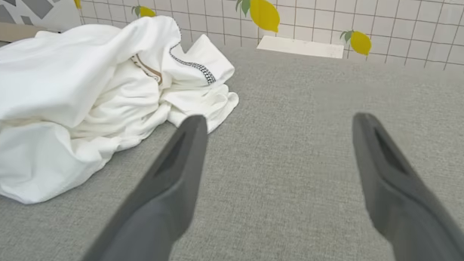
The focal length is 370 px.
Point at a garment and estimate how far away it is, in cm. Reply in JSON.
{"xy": [41, 101], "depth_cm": 24.3}
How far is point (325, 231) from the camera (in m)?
0.24
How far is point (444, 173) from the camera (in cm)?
28.9
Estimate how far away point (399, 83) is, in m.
0.40
